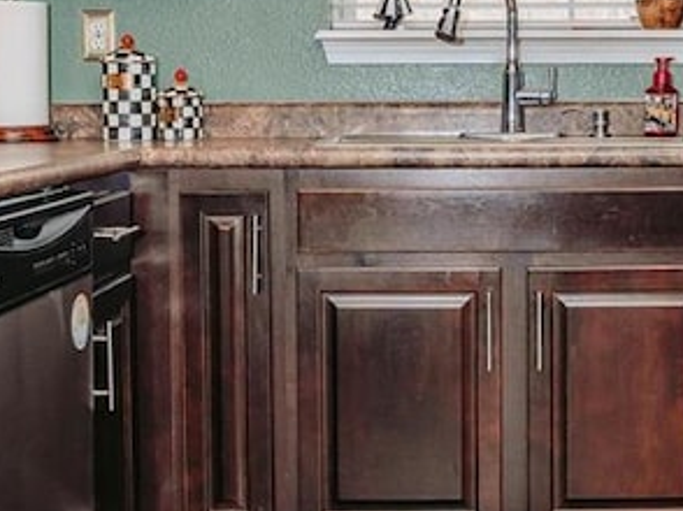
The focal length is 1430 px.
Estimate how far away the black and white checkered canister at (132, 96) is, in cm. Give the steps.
Edge pixels: (124, 32), (124, 146)
True span ≈ 27.0 cm
Span in pixels = 146 - 32 = 114 px
Depth = focal length × true span / span in pixels = 1430 × 27.0 / 114 = 338.7 cm
